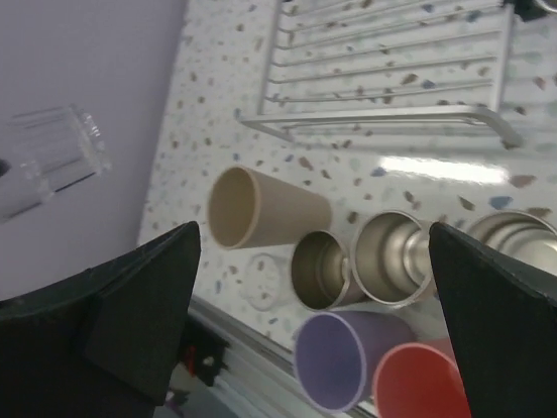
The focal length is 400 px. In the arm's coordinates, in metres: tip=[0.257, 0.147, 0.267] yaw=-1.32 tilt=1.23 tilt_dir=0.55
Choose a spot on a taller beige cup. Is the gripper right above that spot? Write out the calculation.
Taller beige cup: pixel (256, 208)
Where the gripper would land: (512, 257)
Offset right in the picture ≈ -0.192 m
Offset up in the picture ≈ 0.049 m
Picture right, in the arm's axes = (cos(yaw), sin(yaw)) = (cos(-1.32), sin(-1.32)) = (0.248, -0.969)
Picture up, in the arm's axes = (-sin(yaw), cos(yaw)) = (0.969, 0.248)
Move = offset right × picture right + offset up × picture up = -0.192 × (0.248, -0.969) + 0.049 × (0.969, 0.248) = (0.000, 0.198) m
Target = tip + move = (0.257, 0.147) + (0.000, 0.198) = (0.257, 0.345) m
Length of the move = √(0.000² + 0.198²) = 0.198 m
Lined up (within 0.02 m)? 0.198 ≥ 0.02, so no
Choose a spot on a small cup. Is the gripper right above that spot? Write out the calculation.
Small cup: pixel (340, 349)
Where the gripper would land: (512, 257)
Offset right in the picture ≈ -0.151 m
Offset up in the picture ≈ -0.083 m
Picture right, in the arm's axes = (cos(yaw), sin(yaw)) = (cos(-1.32), sin(-1.32)) = (0.248, -0.969)
Picture up, in the arm's axes = (-sin(yaw), cos(yaw)) = (0.969, 0.248)
Move = offset right × picture right + offset up × picture up = -0.151 × (0.248, -0.969) + (-0.083) × (0.969, 0.248) = (-0.118, 0.126) m
Target = tip + move = (0.257, 0.147) + (-0.118, 0.126) = (0.139, 0.273) m
Length of the move = √((-0.118)² + 0.126²) = 0.173 m
Lined up (within 0.02 m)? 0.173 ≥ 0.02, so no
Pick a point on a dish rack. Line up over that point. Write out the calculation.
Dish rack: pixel (394, 24)
Where the gripper would land: (512, 257)
Offset right in the picture ≈ -0.096 m
Offset up in the picture ≈ 0.269 m
Picture right, in the arm's axes = (cos(yaw), sin(yaw)) = (cos(-1.32), sin(-1.32)) = (0.248, -0.969)
Picture up, in the arm's axes = (-sin(yaw), cos(yaw)) = (0.969, 0.248)
Move = offset right × picture right + offset up × picture up = -0.096 × (0.248, -0.969) + 0.269 × (0.969, 0.248) = (0.237, 0.160) m
Target = tip + move = (0.257, 0.147) + (0.237, 0.160) = (0.494, 0.307) m
Length of the move = √(0.237² + 0.160²) = 0.286 m
Already lined up (within 0.02 m)? 0.286 ≥ 0.02, so no
